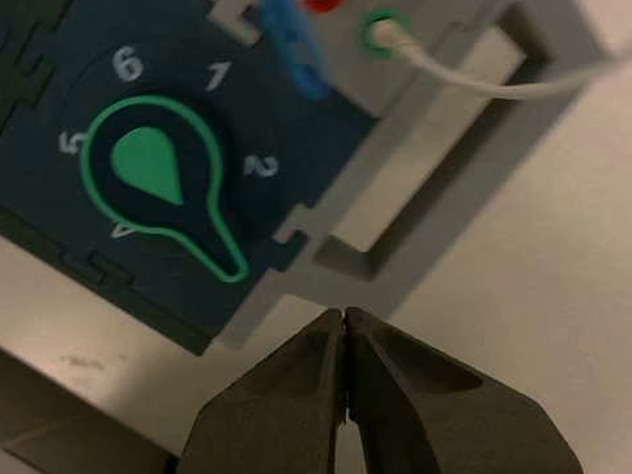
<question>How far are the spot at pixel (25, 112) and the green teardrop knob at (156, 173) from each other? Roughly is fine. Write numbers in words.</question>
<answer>five centimetres</answer>
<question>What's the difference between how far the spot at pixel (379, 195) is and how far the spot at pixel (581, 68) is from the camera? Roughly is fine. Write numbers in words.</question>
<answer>nine centimetres</answer>
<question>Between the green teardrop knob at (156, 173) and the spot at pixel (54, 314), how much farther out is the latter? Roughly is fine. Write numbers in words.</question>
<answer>fourteen centimetres</answer>
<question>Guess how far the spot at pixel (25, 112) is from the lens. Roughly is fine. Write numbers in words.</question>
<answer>eighteen centimetres</answer>
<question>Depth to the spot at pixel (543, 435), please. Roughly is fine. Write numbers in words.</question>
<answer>seven centimetres</answer>
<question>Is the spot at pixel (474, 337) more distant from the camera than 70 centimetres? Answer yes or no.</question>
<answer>no</answer>
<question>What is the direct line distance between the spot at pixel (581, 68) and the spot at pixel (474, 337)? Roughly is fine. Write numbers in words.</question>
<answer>seventeen centimetres</answer>
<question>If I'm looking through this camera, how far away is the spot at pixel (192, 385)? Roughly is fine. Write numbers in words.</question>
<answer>thirty-two centimetres</answer>
